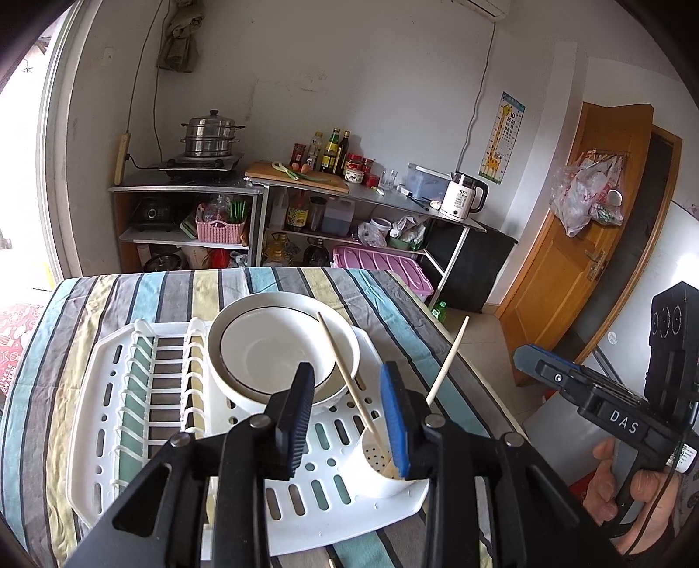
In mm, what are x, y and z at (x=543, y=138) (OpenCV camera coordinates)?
(1455, -1190, 1290)

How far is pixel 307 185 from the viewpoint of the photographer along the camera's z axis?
1009 millimetres

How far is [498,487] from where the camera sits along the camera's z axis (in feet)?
0.174

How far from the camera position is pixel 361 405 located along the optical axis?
20.7cm

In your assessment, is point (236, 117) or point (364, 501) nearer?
point (364, 501)

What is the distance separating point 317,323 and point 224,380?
0.402 ft

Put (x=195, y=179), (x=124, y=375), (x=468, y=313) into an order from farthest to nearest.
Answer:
(x=468, y=313), (x=195, y=179), (x=124, y=375)

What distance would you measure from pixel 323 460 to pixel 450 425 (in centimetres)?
21.1

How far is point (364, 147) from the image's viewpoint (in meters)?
1.345

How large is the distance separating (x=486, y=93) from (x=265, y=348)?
1931 mm

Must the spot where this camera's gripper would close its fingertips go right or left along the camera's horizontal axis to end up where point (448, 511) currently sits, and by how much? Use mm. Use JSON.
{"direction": "right", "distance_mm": 24}

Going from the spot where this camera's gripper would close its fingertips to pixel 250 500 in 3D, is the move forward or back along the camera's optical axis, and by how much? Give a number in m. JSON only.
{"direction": "back", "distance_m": 0.084}

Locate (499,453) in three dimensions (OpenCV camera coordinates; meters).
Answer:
(0.046, 0.046, 0.061)

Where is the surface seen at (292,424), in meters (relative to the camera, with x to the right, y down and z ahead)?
(-0.017, 0.040, 0.078)

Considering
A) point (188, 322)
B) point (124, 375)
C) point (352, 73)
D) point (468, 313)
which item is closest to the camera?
point (124, 375)

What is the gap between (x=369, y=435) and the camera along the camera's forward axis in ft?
0.691

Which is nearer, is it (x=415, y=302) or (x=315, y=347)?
(x=315, y=347)

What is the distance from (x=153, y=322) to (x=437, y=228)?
1.621 m

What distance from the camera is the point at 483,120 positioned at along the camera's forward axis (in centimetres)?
129.2

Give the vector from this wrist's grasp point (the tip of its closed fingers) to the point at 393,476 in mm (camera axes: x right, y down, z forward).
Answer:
(39, 108, 51)

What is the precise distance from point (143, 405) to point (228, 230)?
0.959 m

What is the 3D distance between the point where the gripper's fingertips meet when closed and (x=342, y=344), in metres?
0.151

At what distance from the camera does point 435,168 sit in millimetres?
1475

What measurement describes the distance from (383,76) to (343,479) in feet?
5.532

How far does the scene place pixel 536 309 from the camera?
1480 millimetres

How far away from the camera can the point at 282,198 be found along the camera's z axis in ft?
4.227

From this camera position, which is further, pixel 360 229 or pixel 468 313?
pixel 468 313
